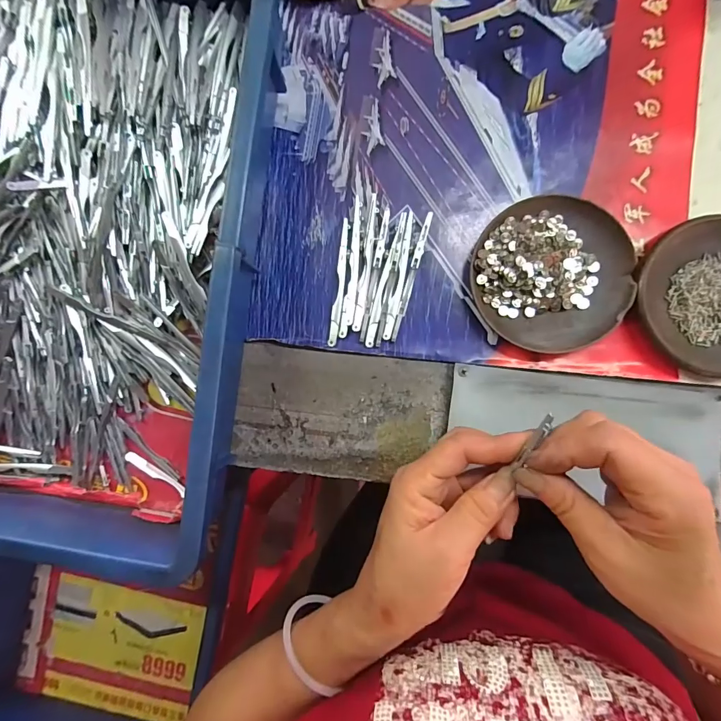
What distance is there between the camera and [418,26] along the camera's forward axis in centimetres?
32.0

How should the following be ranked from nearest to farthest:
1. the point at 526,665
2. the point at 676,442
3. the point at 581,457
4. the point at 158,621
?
the point at 581,457 < the point at 526,665 < the point at 676,442 < the point at 158,621

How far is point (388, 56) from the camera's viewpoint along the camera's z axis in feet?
1.049

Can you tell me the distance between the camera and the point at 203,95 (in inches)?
11.41

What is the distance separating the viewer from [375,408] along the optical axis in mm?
313

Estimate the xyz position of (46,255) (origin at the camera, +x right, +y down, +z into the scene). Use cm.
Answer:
(-24.2, -8.1, 30.1)

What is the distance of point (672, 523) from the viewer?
0.565 feet

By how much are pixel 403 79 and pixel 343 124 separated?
0.061 meters

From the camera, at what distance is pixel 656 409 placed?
11.45 inches

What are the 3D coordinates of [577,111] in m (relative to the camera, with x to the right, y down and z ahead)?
(0.171, -0.195, 0.307)

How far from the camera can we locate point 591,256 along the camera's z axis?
0.961 ft

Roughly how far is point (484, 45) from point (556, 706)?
1.474 feet

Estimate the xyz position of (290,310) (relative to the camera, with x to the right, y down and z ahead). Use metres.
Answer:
(-0.057, -0.041, 0.319)

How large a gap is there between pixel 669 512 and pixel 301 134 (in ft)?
1.143

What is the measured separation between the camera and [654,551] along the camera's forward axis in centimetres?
18.0

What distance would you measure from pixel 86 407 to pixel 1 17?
0.297 m

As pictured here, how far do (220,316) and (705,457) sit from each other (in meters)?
0.354

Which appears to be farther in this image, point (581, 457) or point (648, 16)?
point (648, 16)

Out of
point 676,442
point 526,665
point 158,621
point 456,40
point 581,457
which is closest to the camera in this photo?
point 581,457

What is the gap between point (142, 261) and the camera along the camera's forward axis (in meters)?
0.289

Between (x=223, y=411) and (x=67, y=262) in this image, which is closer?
(x=223, y=411)

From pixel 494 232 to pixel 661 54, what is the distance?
0.632ft

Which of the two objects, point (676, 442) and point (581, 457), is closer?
point (581, 457)
